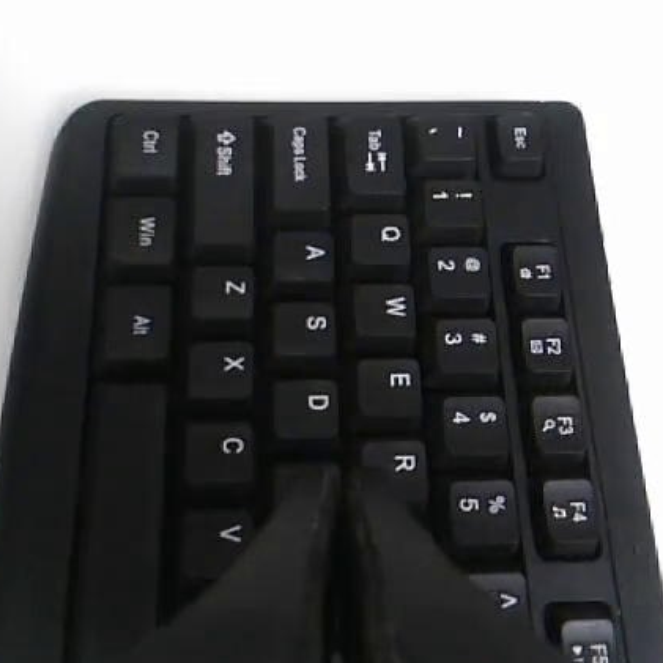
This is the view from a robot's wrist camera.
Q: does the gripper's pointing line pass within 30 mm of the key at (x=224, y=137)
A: nope
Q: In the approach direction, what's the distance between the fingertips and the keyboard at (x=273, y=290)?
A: The approach-axis offset between the TCP and the keyboard at (x=273, y=290) is 8 cm.
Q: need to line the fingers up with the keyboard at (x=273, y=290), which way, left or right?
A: Aligning the TCP with the keyboard at (x=273, y=290) requires a shift to the left.
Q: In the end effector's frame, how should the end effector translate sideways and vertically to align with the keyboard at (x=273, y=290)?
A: The alignment correction needed for the keyboard at (x=273, y=290) in the gripper's frame is 1 cm to the left and 2 cm up.
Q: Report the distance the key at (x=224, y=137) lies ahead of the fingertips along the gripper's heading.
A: Depth-wise, along the approach, the key at (x=224, y=137) lies in front of the fingers by 10 cm.
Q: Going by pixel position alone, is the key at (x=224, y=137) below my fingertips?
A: Nope.
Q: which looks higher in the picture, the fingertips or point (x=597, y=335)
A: In the picture, point (x=597, y=335) appears higher than the fingertips.
